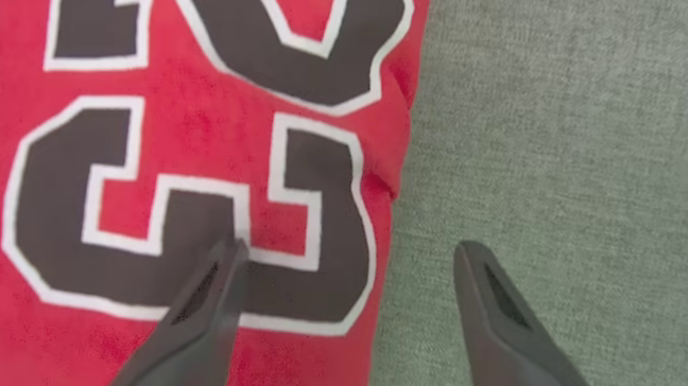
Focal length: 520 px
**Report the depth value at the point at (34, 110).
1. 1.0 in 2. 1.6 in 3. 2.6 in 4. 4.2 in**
4

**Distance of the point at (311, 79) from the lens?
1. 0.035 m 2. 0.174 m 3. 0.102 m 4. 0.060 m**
3

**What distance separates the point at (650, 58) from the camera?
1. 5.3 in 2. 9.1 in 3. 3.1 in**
1

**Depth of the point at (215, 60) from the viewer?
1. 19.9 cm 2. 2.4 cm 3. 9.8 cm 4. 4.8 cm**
3

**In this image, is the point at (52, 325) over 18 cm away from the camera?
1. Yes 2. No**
2

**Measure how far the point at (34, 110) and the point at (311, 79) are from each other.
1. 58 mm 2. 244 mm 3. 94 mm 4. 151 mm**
1

